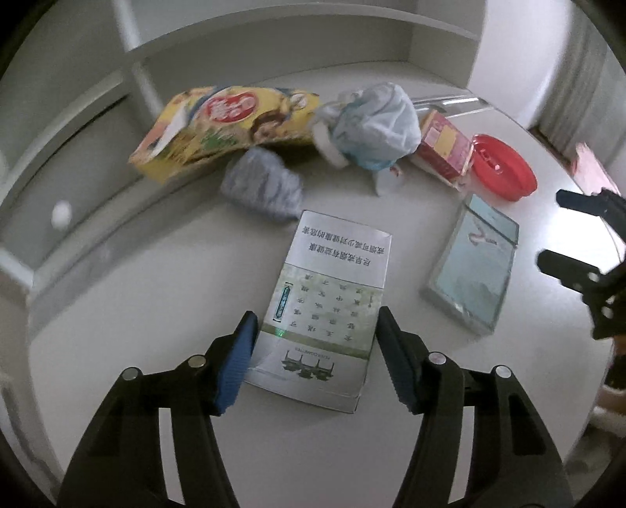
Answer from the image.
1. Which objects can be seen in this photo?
A robotic gripper, a cigarette-style carton, a yellow snack bag, crumpled cloth-like items, a small box, a red dish and a flat pale blue-green item are visible on a white desk.
2. Tell me the distance from the viewpoint to the spot at pixel (401,81). In cm, please. Digits only.
29.0
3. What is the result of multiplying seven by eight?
Seven multiplied by eight equals fifty-six.
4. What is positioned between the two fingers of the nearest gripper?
A white carton with printed characters.
5. How far from the camera would you say the grey crumpled wrapper @ (266,188) is? In cm, please. Digits only.
13.5
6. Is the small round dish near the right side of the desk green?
No, the small round dish is red.
